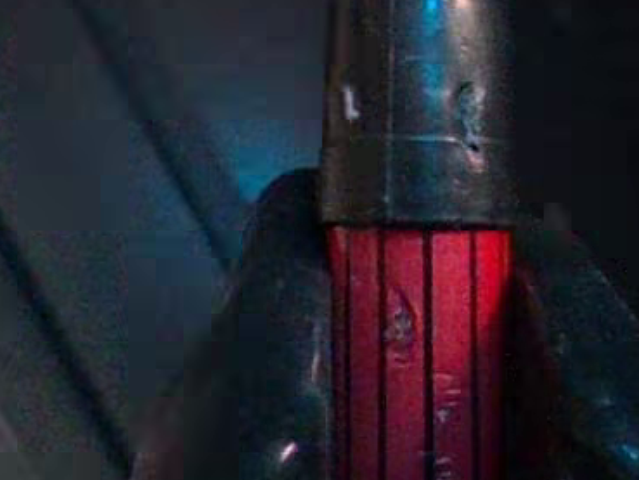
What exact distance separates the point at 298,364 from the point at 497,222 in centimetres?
2.4

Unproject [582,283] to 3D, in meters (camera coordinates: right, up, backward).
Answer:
(0.027, -0.004, -0.071)

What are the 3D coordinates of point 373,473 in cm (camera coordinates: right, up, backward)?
(0.5, -2.3, -7.1)

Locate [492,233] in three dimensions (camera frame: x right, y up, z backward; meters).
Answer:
(0.017, 0.001, -0.071)

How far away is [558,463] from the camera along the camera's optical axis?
6.1cm

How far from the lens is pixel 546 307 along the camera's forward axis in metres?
0.068

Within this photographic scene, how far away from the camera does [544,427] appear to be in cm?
6.4

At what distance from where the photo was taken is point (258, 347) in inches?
2.52

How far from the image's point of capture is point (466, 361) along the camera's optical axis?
70 millimetres

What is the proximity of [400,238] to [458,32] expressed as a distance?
0.021 metres

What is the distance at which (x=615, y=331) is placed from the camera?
6.6 centimetres

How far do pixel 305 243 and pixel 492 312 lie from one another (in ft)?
0.068

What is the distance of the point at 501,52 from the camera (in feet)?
0.231

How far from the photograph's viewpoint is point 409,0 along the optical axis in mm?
67

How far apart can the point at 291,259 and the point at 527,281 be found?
0.024 metres

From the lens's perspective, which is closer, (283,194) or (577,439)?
(577,439)

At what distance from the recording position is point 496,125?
69 millimetres
